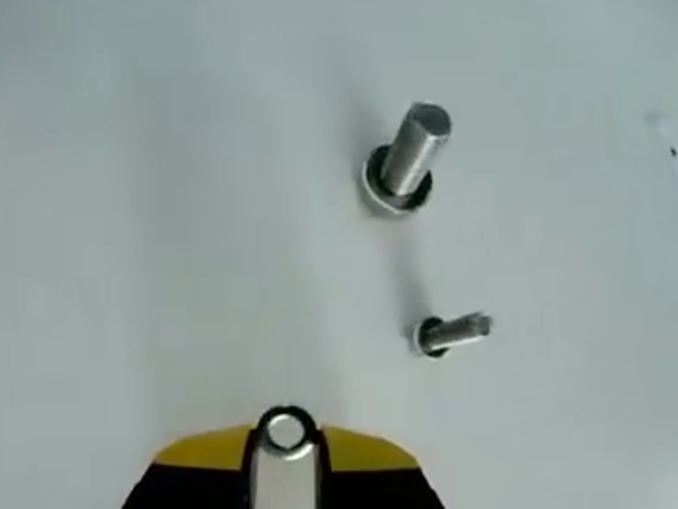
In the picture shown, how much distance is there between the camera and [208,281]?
183 mm

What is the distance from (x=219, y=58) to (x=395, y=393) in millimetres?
216

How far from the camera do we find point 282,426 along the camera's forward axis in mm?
125

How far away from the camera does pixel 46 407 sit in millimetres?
153

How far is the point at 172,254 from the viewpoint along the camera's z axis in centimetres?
18.5

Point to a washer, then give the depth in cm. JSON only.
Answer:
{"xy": [288, 431], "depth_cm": 12.4}

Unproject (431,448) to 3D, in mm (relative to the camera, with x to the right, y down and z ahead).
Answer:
(47, 91, 174)

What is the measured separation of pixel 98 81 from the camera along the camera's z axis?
0.210 meters

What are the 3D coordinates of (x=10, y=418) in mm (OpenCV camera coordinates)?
(-166, 88, 146)

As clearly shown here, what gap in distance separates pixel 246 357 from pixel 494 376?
4.82 inches

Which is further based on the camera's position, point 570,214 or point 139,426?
point 570,214

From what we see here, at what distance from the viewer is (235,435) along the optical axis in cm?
9.4

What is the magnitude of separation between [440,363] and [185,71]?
21.9cm

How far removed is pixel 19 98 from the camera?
0.201 meters

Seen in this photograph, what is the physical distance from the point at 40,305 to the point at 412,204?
0.196 m

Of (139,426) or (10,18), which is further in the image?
(10,18)

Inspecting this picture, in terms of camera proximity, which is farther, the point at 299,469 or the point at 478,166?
the point at 478,166

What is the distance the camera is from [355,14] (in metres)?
0.249
